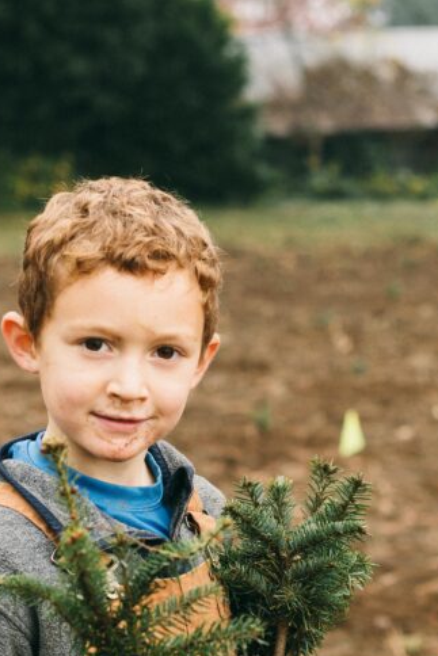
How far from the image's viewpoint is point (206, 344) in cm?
197

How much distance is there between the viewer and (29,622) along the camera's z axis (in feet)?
5.56

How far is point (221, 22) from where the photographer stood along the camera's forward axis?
63.7 feet

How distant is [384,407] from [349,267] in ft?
17.3

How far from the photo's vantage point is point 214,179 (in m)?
19.9

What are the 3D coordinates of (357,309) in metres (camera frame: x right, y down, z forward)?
(1.14, -0.14, 10.61)

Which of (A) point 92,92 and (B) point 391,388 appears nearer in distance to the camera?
(B) point 391,388

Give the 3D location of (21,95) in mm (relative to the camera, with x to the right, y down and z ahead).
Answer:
(-2880, -3366, 18619)

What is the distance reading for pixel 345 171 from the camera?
1109 inches

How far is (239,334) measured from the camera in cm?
978

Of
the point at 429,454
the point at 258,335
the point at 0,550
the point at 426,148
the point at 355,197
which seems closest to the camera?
the point at 0,550

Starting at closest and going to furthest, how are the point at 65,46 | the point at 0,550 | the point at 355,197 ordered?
1. the point at 0,550
2. the point at 65,46
3. the point at 355,197

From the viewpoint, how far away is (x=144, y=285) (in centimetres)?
176

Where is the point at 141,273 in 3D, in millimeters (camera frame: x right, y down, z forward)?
(-107, -75, 1759)

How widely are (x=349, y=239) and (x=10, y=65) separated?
5.91 metres

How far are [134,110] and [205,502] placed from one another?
17.3m

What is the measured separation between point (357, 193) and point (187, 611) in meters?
24.2

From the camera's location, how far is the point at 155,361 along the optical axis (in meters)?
1.78

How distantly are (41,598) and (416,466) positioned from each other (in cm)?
560

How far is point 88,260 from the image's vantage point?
5.75ft

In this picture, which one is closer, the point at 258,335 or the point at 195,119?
the point at 258,335

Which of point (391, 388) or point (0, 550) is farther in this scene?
point (391, 388)

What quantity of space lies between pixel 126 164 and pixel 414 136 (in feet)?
39.6
